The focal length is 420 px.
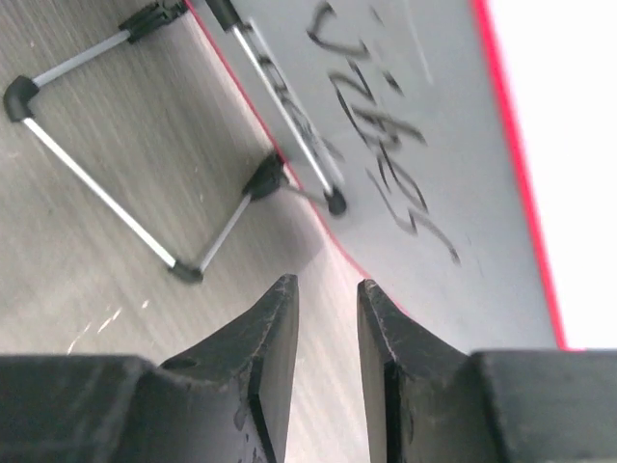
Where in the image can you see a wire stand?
[108, 196]

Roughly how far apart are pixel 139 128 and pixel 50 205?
0.08 m

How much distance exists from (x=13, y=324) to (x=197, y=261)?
0.12 metres

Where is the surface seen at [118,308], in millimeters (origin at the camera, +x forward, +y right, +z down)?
(264, -117, 47)

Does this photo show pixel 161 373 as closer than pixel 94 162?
Yes

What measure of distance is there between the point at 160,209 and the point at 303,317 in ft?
0.58

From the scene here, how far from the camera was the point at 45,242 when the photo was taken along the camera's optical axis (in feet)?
0.78

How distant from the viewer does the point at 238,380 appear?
0.199 ft

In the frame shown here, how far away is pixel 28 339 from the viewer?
0.23 m

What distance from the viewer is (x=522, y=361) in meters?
0.03

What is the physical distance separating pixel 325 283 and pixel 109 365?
0.41 m

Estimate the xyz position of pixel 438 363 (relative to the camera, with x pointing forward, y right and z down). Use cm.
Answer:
(7.4, 2.4, 2.4)

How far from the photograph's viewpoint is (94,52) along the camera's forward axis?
26.8 cm

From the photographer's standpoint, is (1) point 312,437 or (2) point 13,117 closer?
(2) point 13,117

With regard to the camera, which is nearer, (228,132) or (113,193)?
(113,193)

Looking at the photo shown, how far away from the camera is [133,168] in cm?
28.1

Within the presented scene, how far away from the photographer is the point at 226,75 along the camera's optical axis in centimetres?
35.5

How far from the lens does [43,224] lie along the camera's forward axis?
236 millimetres
